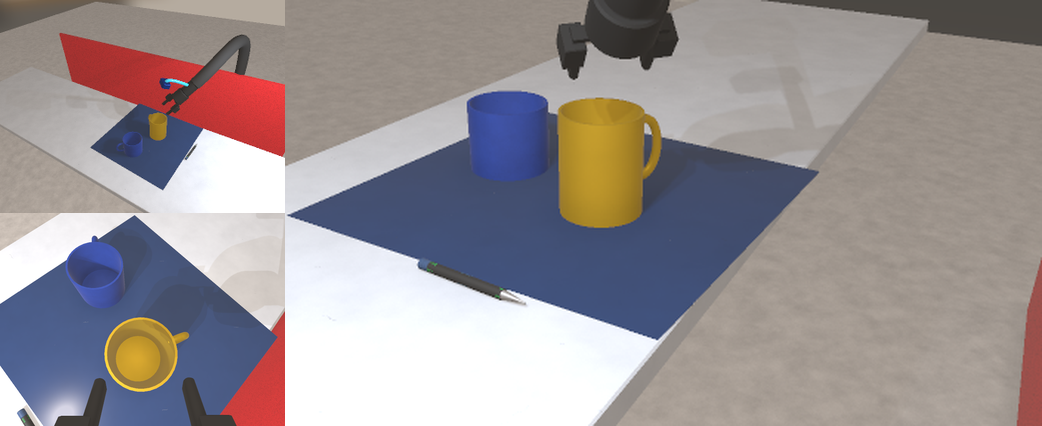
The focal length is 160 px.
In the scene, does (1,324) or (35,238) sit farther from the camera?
(35,238)

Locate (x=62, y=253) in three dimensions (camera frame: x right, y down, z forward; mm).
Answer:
(-176, -146, 349)

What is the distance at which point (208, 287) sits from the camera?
0.35 metres

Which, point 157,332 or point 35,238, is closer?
point 157,332

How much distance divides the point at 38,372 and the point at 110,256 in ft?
0.80

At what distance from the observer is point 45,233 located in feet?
1.19

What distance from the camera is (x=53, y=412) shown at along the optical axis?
0.26 metres

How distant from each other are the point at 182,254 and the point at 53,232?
0.30m

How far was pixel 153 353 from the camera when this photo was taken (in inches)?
11.50

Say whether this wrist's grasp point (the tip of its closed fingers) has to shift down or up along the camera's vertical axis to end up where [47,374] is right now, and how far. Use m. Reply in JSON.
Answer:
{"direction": "down", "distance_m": 0.042}

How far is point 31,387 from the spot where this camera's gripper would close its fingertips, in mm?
242

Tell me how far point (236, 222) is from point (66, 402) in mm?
558

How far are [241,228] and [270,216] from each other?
104 mm

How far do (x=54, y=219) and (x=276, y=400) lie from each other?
0.98 meters

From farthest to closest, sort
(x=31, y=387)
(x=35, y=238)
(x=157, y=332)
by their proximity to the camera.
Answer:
(x=35, y=238) → (x=31, y=387) → (x=157, y=332)

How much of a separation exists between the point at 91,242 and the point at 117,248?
0.342ft

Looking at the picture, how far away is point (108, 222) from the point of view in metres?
0.38

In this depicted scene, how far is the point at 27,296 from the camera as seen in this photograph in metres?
0.31

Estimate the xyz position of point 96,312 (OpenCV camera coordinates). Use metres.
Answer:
(-0.091, -0.014, 0.313)

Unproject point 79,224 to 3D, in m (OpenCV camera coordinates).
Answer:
(-0.150, -0.229, 0.377)

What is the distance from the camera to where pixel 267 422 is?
60.2 cm

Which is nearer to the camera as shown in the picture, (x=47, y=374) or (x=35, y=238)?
(x=47, y=374)

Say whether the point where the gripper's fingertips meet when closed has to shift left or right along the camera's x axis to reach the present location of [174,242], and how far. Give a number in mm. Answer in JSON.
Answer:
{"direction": "right", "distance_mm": 76}

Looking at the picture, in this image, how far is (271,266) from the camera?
37.4 centimetres

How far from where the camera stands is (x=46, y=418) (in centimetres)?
25.4

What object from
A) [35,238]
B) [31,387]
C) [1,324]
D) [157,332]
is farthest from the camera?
[35,238]

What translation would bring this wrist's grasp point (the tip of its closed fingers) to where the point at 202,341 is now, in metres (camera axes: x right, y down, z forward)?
(0.116, -0.010, 0.180)
